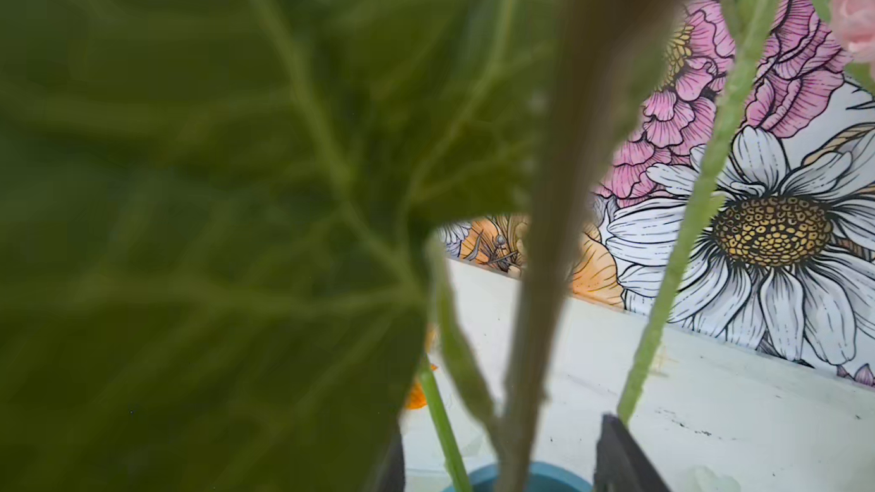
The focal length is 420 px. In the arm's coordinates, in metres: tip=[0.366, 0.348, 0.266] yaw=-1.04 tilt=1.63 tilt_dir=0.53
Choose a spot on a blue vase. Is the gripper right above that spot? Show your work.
Blue vase: at (556, 490)
Where the gripper would land: (495, 441)
Error right in the picture ≈ 0.017 m
Error up in the picture ≈ 0.021 m, ignoring height (the point only appears below the landing spot because of the viewpoint)
Picture right, in the arm's axes = (cos(yaw), sin(yaw)) = (cos(-1.04), sin(-1.04)) = (0.506, -0.862)
Picture up, in the arm's axes = (-sin(yaw), cos(yaw)) = (0.862, 0.506)
Move = error right × picture right + error up × picture up = 0.017 × (0.506, -0.862) + 0.021 × (0.862, 0.506) = (0.027, -0.004) m
New position = tip + move = (0.366, 0.348) + (0.027, -0.004) = (0.393, 0.344) m
Length of the move = √(0.027² + (-0.004)²) = 0.027 m
Lined up (within 0.02 m)? 0.027 ≥ 0.02, so no
